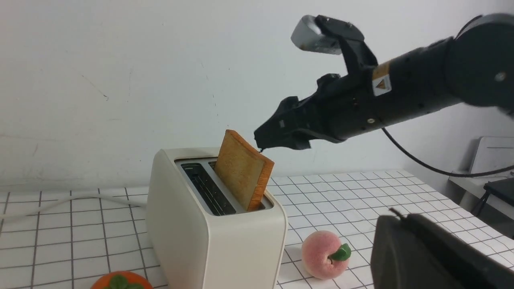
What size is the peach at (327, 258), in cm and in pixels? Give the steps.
Real size: about 7.7 cm
Opposite edges: (305, 239), (343, 271)
Size in pixels = sqrt((343 - 305)^2 + (271 - 239)^2) = 50 px
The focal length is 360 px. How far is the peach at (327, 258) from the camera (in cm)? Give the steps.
Depth = focal length * real size / size in pixels = 360 * 7.7 / 50 = 55.4 cm
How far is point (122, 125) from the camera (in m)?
0.711
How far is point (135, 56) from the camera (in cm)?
66.7
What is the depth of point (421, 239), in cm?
9.9
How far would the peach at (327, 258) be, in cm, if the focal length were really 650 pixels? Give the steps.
Depth = focal length * real size / size in pixels = 650 * 7.7 / 50 = 100.1 cm
